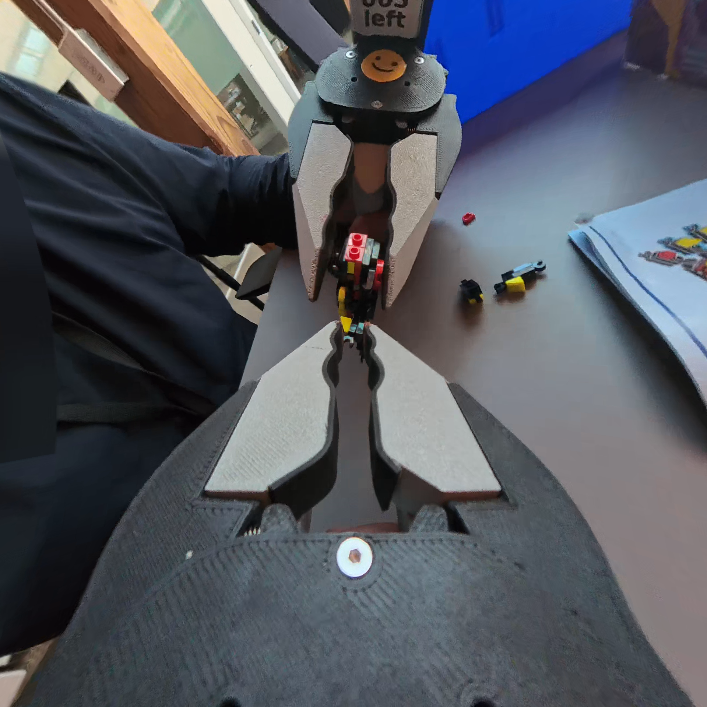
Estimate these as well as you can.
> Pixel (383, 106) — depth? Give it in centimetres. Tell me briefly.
I'd say 16.4 cm.
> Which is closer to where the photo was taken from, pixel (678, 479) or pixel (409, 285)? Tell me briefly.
Looks like pixel (678, 479).
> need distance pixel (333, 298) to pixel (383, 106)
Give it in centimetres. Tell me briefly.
Around 14.3 cm.
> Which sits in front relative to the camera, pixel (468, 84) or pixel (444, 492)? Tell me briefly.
Pixel (444, 492) is nearer.
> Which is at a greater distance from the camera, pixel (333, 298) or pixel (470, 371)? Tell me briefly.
Pixel (333, 298) lies farther out.
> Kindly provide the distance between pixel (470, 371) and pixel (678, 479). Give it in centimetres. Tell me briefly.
Best guess: 8.4 cm.
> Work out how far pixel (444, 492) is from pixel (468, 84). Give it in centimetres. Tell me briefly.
Approximately 36.0 cm.
